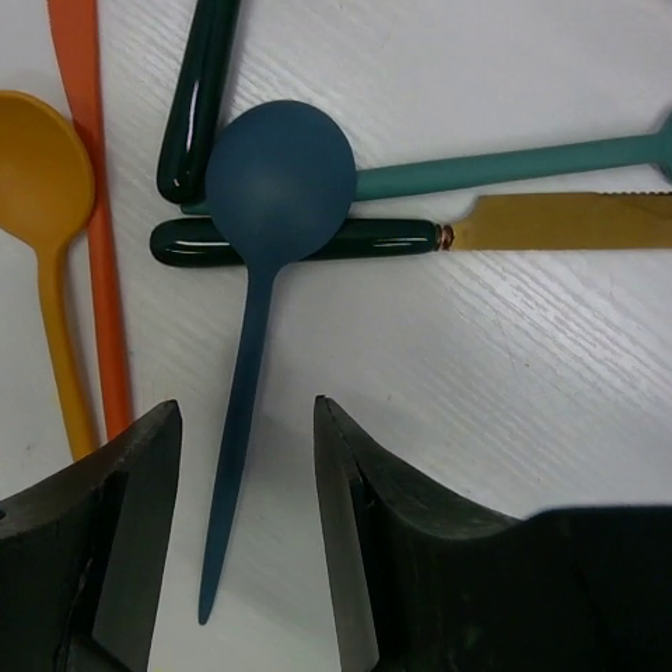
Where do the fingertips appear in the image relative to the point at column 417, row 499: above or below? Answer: The fingertips appear above the point at column 417, row 499 in the image.
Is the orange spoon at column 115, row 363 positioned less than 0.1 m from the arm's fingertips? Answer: yes
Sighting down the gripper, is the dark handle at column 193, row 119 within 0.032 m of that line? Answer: no
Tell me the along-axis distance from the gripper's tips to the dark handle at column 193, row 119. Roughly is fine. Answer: Looks like 0.06 m.
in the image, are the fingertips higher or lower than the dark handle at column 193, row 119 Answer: The fingertips are lower in the image.
